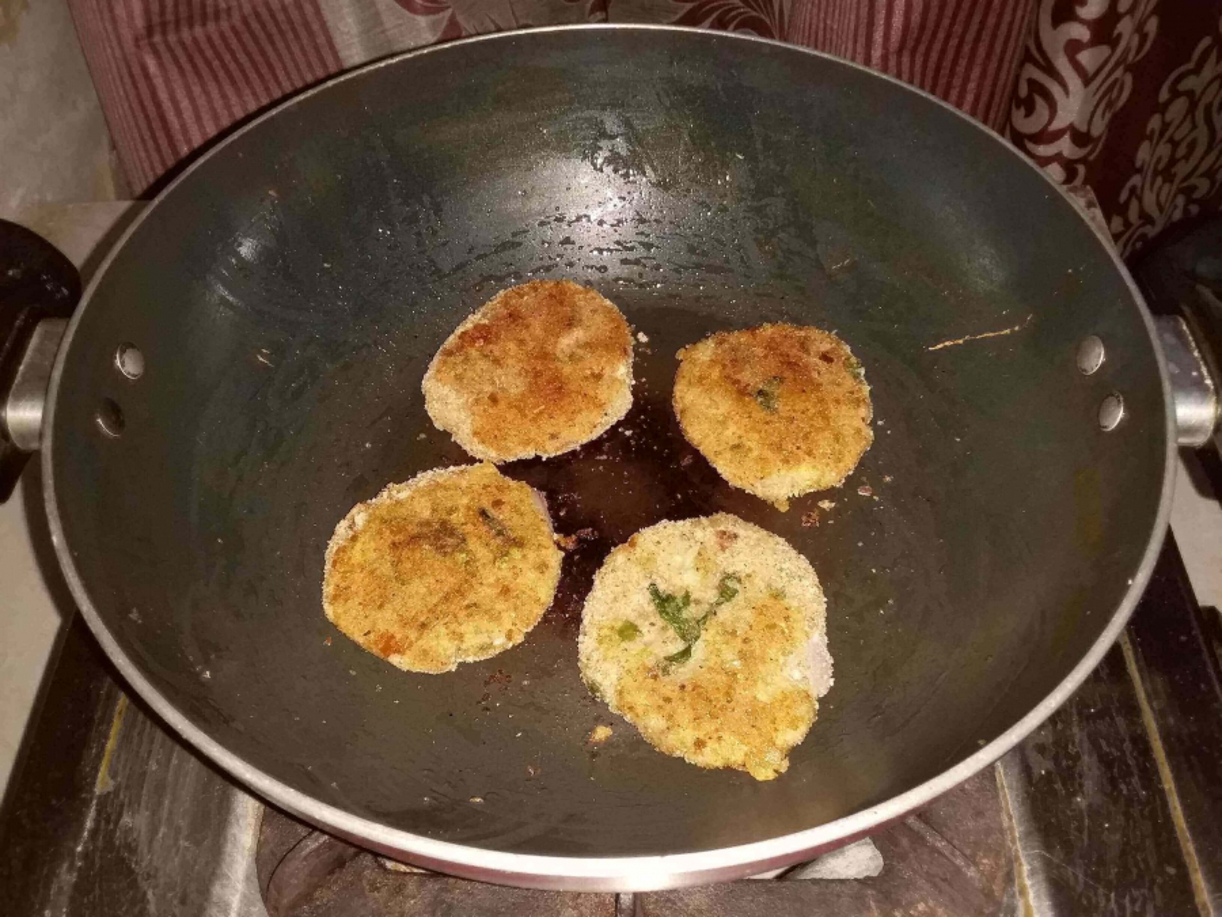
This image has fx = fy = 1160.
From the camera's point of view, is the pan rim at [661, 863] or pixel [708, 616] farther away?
Pixel [708, 616].
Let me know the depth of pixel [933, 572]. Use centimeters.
About 40.6 centimeters.
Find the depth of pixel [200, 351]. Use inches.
About 16.5 inches.
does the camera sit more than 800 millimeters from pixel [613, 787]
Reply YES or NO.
NO.
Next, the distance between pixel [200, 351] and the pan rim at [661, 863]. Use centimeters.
About 25.2 centimeters.
